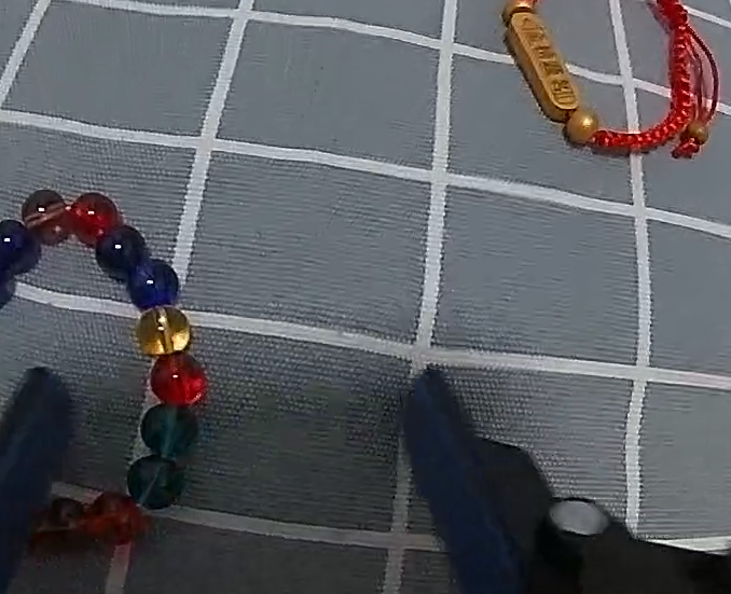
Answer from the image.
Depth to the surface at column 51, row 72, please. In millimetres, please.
approximately 131 mm
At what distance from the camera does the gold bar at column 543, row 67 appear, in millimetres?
approximately 146 mm
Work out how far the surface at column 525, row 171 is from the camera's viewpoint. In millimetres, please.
approximately 143 mm
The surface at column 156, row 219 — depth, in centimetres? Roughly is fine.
approximately 12 cm
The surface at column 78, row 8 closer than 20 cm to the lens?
yes
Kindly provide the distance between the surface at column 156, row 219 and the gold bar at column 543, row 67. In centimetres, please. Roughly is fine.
approximately 9 cm
